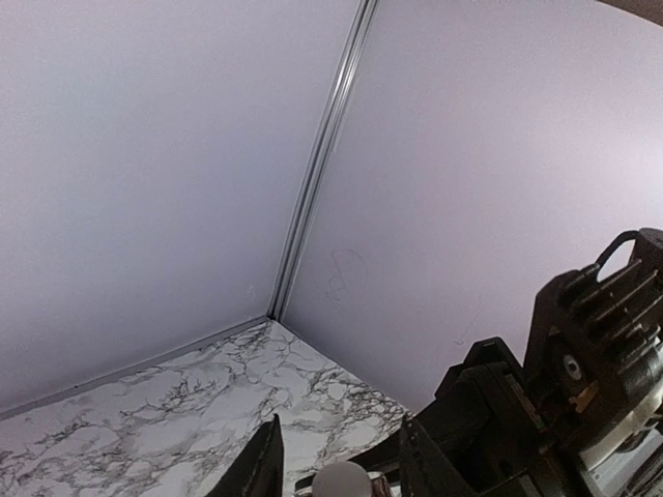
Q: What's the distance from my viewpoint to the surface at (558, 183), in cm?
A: 53.5
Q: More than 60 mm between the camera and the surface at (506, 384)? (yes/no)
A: yes
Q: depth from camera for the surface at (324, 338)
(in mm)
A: 863
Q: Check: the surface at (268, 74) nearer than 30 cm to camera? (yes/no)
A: no
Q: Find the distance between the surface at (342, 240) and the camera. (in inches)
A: 31.5
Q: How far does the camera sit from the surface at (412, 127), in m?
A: 0.673
